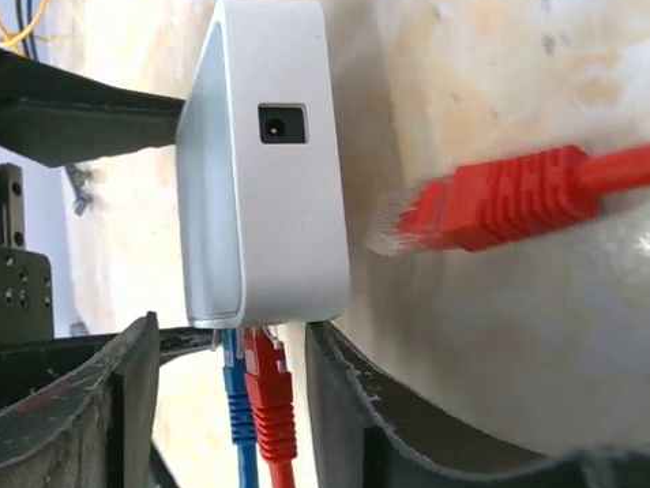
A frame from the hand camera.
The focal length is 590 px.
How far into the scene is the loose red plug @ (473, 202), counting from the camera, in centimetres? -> 10.2
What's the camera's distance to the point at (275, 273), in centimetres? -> 11.7
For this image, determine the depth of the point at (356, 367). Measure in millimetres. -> 109
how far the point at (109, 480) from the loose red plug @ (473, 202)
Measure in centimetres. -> 7.5
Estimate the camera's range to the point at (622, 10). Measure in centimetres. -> 9.0
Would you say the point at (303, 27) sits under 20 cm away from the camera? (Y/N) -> Y
